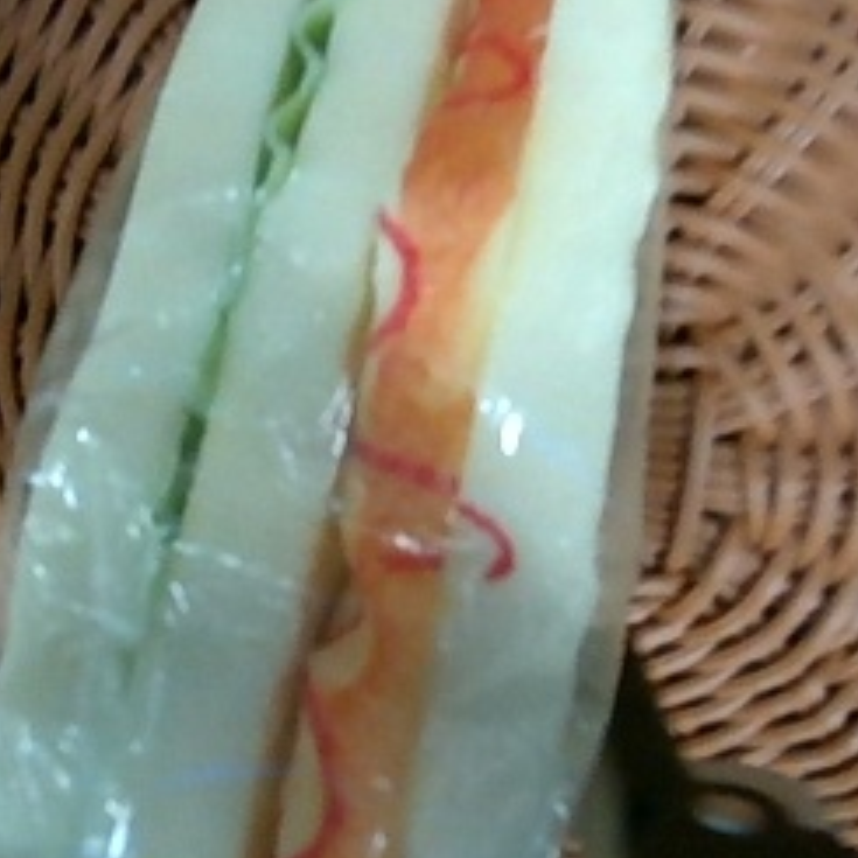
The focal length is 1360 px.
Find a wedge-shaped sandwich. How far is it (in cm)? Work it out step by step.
Pixel: (281, 695)
Endpoints: (61, 388), (604, 494)
Size in pixels = √((604 − 61)² + (494 − 388)²) = 553 px
Actual size ≈ 4.8 cm
Depth = focal length × actual size ÷ size in pixels = 1360 × 4.8 ÷ 553 = 11.8 cm
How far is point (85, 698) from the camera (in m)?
0.112
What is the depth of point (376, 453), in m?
0.115
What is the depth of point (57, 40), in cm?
18.9
